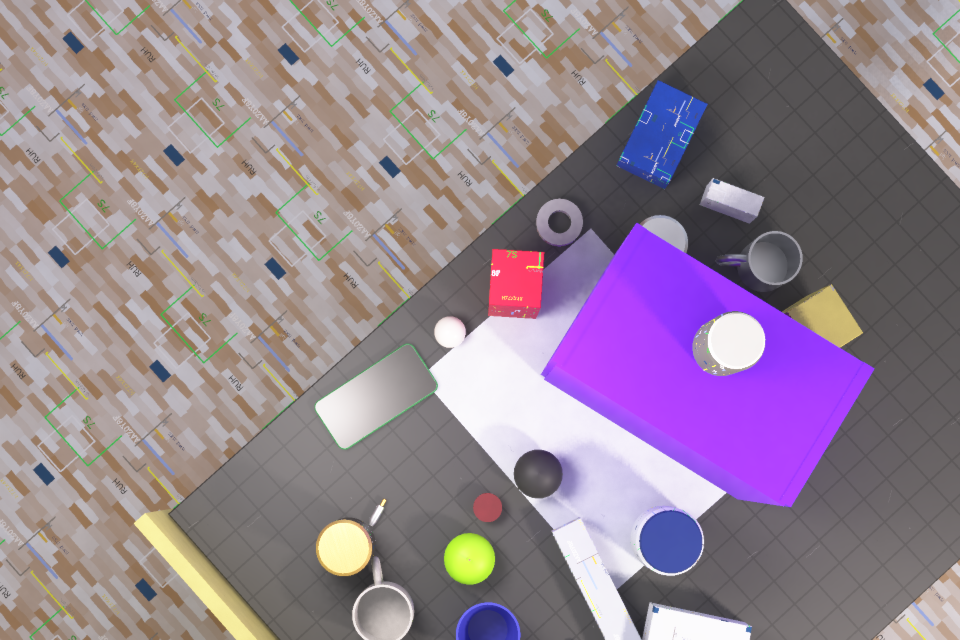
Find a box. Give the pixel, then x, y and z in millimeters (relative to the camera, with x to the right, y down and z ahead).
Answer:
(731, 201), at (338, -159, 2760)

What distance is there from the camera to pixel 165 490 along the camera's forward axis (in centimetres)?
373.4

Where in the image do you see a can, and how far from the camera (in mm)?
[345, 546], 2698 mm

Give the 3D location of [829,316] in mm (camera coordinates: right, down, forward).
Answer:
(447, -4, 2629)

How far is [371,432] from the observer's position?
2.81 metres

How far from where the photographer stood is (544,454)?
276.4 cm

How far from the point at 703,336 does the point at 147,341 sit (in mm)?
1695

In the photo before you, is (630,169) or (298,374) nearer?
(630,169)

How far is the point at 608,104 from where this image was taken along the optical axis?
12.416 feet

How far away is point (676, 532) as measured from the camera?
268.7cm

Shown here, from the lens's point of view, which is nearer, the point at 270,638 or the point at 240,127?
the point at 270,638

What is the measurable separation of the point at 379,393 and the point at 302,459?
0.456 ft

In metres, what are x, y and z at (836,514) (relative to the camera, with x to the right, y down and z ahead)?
(0.488, 0.266, 2.813)

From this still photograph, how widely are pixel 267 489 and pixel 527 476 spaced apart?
1.182 feet

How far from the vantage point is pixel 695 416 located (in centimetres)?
240.0

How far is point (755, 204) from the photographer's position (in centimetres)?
276.0

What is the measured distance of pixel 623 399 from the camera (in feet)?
7.88

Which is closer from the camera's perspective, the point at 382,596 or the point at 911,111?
the point at 382,596

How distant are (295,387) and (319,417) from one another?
37.11 inches
